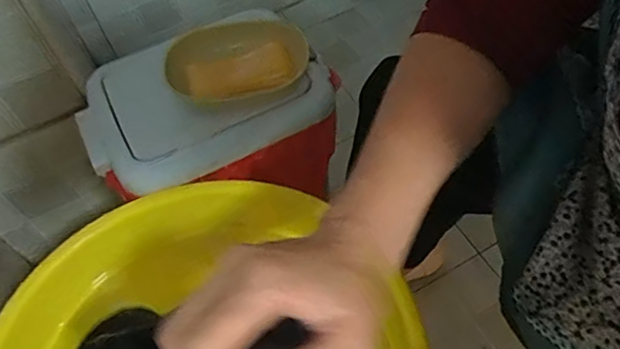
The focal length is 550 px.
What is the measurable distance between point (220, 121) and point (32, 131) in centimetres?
27.4

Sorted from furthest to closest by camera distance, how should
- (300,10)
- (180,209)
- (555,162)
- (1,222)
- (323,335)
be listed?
(300,10) > (1,222) > (180,209) > (555,162) > (323,335)

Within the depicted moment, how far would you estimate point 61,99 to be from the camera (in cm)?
67.1

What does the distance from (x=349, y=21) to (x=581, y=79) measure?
37.23 inches

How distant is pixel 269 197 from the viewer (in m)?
0.553

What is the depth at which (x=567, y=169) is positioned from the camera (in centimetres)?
41.8

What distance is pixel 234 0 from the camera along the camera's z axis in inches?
46.16

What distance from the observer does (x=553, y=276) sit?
0.435 m

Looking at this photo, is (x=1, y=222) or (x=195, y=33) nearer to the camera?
(x=195, y=33)

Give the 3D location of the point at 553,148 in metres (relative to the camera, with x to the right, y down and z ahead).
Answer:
(0.184, -0.020, 0.406)

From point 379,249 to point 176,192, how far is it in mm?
313

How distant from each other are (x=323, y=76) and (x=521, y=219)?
0.278 meters

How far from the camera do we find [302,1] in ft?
4.050

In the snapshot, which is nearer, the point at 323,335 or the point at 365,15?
the point at 323,335

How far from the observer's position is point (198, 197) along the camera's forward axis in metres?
0.556

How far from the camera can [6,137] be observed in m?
0.669

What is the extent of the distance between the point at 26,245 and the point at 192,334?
0.634 metres

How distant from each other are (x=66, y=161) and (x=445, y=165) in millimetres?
573

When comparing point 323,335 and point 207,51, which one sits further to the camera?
point 207,51

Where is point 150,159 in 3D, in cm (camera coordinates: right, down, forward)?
(-16.1, -1.5, 56.0)

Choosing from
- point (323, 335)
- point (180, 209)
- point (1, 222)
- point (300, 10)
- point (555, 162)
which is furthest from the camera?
point (300, 10)

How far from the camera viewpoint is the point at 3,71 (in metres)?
0.603

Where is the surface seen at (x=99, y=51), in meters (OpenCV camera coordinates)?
(-0.408, -0.240, 1.076)
